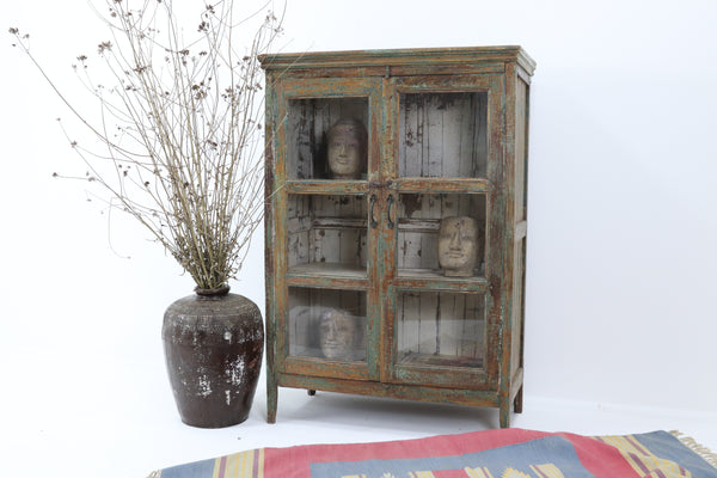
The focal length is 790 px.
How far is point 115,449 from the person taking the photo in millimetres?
3018

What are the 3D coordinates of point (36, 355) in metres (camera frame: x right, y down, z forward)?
(-1.76, 0.64, 4.32)

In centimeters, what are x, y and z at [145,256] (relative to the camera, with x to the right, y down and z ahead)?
(-113, 9, 419)

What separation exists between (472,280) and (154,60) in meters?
2.06

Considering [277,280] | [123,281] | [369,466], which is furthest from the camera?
[123,281]

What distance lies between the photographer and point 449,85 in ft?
9.91

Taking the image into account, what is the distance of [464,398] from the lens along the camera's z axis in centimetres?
312

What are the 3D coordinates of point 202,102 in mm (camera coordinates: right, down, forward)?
(-754, -662, 3814)

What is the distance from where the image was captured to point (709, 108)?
3.31 m

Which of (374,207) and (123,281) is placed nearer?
(374,207)

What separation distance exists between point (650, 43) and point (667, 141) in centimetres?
42

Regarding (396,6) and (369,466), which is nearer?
(369,466)

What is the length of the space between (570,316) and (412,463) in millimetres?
1190

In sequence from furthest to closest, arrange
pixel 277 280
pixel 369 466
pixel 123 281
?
pixel 123 281 > pixel 277 280 > pixel 369 466

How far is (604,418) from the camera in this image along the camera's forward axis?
11.1ft

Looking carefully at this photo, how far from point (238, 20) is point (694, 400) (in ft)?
9.00

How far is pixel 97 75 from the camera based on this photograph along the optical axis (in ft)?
13.5

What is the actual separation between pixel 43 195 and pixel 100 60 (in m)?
0.82

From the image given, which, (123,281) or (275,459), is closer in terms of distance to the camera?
(275,459)

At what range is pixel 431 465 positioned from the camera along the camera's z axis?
2738 millimetres

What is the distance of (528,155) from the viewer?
349 centimetres

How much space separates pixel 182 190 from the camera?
3.29 m

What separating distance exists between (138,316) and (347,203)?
1.62 meters
